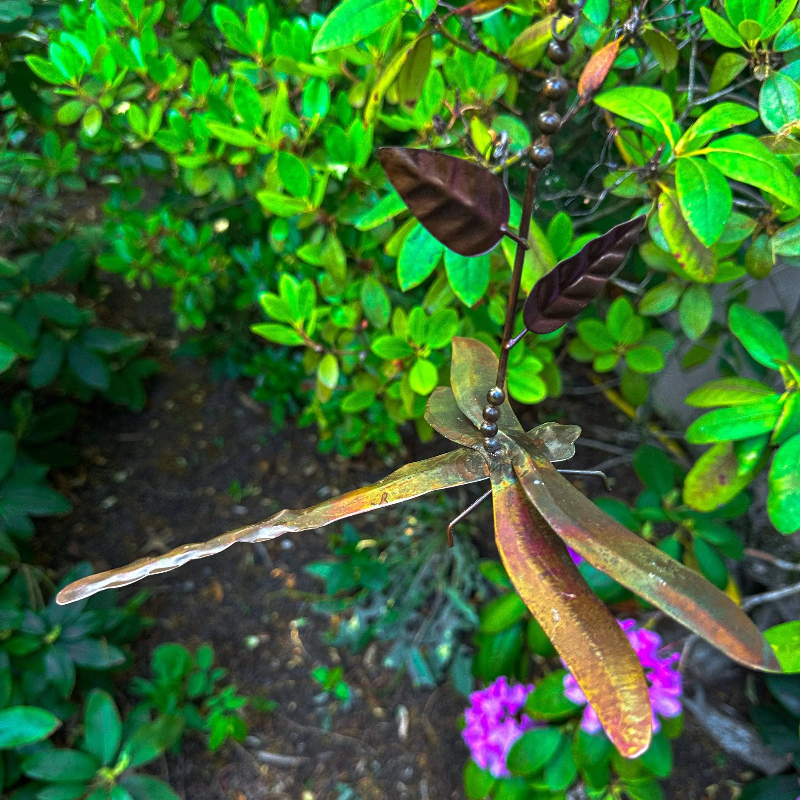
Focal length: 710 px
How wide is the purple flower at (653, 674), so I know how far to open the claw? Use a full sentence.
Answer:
Side to side, the width of the purple flower at (653, 674) is about 11.2 cm.
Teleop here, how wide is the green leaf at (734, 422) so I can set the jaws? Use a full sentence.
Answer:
To grasp the green leaf at (734, 422), the gripper must open about 2.6 cm.
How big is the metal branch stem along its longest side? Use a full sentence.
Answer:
From one end to the other, the metal branch stem is roughly 10.0 cm.
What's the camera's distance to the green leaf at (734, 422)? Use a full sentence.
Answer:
Judging by eye, the green leaf at (734, 422) is 57.6 cm from the camera.
